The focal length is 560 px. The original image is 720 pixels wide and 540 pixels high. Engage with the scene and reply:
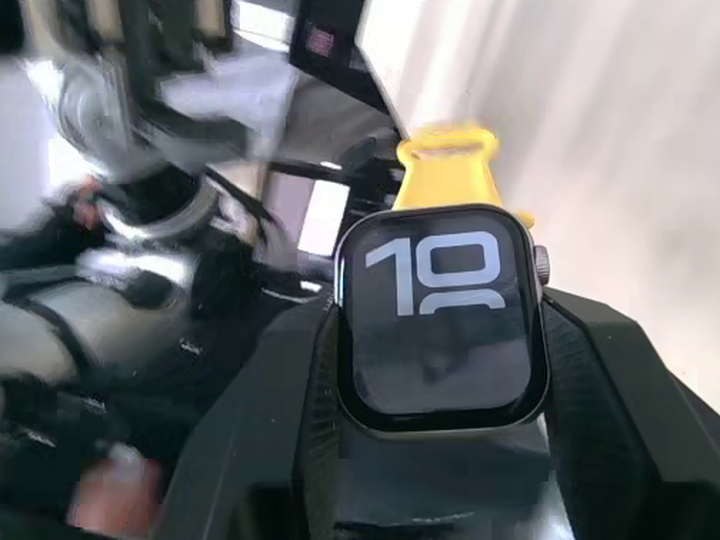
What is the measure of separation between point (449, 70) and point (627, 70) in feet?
0.595

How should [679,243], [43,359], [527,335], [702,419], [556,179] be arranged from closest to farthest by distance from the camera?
[702,419] < [527,335] < [679,243] < [556,179] < [43,359]

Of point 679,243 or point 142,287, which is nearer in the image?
point 679,243

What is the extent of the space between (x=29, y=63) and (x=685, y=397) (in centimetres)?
22.5

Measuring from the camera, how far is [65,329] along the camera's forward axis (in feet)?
1.064

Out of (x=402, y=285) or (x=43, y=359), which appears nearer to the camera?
(x=402, y=285)

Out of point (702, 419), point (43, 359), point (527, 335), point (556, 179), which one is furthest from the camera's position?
point (43, 359)

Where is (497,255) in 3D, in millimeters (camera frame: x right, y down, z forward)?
(23, -2, 94)

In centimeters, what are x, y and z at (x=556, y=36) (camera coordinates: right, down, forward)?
(8.7, -10.3, 24.3)

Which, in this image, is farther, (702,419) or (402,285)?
(402,285)

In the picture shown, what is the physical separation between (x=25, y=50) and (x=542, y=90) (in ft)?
0.674

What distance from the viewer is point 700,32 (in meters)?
0.165

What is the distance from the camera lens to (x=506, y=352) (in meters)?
0.087

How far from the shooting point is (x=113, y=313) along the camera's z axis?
13.67 inches

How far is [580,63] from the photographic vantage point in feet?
0.731

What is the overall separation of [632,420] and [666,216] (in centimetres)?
13.1

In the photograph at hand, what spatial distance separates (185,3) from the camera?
0.641 feet

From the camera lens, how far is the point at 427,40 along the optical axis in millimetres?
412

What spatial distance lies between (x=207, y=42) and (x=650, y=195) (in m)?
0.162

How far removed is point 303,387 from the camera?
7.1cm

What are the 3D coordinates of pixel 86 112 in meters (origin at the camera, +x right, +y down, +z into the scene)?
(-0.130, -0.075, 0.268)

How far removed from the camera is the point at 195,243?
0.377 metres

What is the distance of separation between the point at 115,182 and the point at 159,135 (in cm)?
13.8
